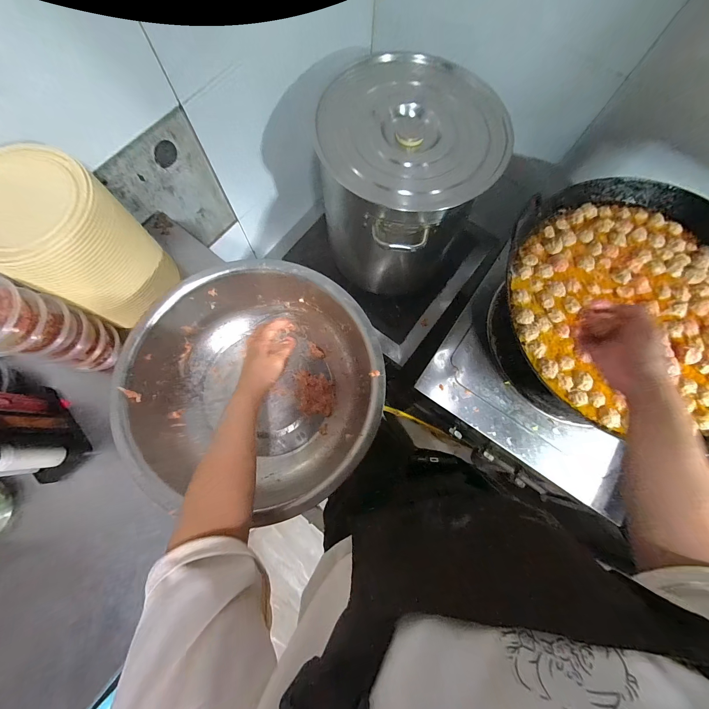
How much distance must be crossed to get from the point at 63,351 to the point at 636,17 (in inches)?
43.65

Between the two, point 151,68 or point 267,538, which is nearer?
point 151,68

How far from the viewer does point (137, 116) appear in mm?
515

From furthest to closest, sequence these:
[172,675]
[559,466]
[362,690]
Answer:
[559,466], [172,675], [362,690]

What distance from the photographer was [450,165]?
2.164 feet

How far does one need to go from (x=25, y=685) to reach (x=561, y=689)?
0.705 meters

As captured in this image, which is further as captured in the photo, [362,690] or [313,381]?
[313,381]

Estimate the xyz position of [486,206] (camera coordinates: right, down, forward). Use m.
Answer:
(0.389, -0.438, 0.910)

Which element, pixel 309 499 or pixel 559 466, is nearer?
pixel 309 499

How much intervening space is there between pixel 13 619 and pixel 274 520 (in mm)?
450

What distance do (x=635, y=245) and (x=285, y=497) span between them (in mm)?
757

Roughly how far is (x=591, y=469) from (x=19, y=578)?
99.5 cm

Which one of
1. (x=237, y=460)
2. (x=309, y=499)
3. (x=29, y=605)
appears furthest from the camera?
(x=29, y=605)

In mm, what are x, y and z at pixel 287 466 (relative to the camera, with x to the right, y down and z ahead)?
(-108, 182, 499)

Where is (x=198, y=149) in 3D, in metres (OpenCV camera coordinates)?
(-0.312, -0.411, 0.617)

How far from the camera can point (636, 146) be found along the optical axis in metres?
0.699

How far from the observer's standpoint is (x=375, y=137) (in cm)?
63.7

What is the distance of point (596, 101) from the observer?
64.9 centimetres

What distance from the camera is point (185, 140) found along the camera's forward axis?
1.940 ft

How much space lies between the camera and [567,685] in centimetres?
17.1

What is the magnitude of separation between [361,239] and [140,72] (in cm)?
52.9

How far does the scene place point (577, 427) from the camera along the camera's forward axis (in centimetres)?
62.7

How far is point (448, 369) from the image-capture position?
660mm
